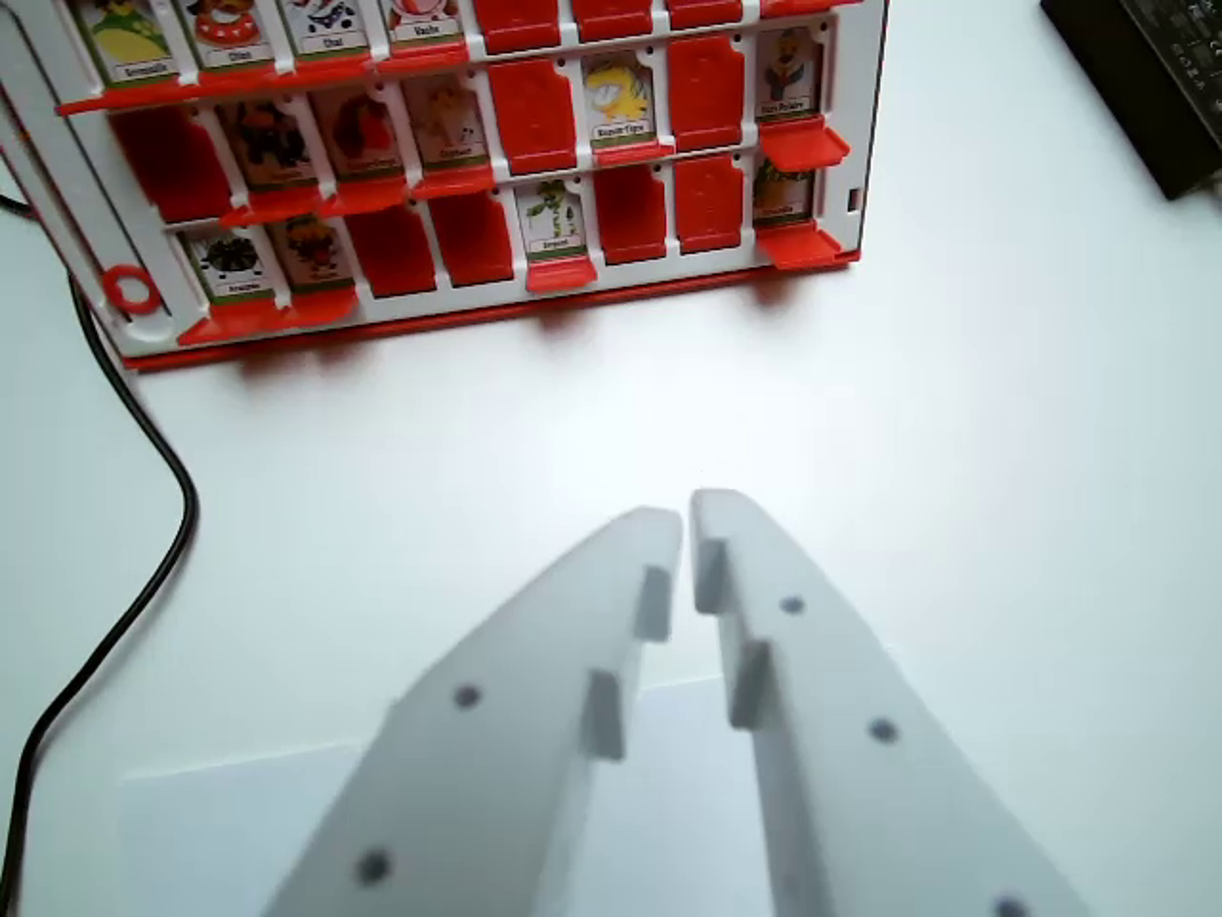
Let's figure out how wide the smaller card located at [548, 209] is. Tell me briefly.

About 0.9 inches, judging by the image.

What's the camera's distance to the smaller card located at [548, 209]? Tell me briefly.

Estimated at 10.3 inches.

